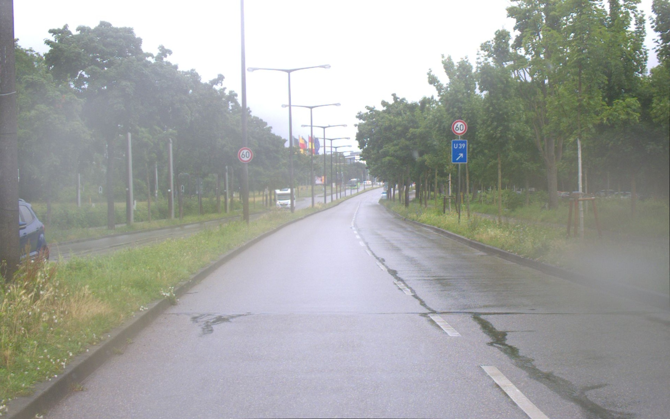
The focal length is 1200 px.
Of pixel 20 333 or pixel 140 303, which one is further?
pixel 140 303

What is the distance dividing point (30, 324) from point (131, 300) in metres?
3.44

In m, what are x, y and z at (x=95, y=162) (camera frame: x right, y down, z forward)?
(-12.32, -2.21, 62.14)

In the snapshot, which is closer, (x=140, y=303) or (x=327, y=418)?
(x=327, y=418)

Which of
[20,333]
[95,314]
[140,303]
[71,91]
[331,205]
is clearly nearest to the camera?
[20,333]

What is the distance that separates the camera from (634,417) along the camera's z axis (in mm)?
8228

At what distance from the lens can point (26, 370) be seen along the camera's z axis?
8.82 meters

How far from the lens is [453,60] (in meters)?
46.4

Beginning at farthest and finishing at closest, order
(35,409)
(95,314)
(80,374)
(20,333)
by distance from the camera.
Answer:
(95,314), (20,333), (80,374), (35,409)

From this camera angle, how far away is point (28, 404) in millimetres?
8030

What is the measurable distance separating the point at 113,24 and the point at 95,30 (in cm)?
183

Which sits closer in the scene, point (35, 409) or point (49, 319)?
point (35, 409)

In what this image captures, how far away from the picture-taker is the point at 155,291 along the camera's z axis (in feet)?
52.0

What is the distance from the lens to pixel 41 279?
38.9 ft

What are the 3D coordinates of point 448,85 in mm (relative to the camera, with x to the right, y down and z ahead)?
(4886, -5042, 50446)

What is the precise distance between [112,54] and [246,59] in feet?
52.6

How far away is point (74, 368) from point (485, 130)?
40.8 m

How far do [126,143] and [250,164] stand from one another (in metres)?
27.5

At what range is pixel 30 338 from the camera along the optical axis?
10.0 m

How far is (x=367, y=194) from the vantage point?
155ft

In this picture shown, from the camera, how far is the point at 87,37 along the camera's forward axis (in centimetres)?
6237

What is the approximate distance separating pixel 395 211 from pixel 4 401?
39395mm

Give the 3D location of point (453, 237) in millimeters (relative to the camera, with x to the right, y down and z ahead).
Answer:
(4706, 1250, 46786)
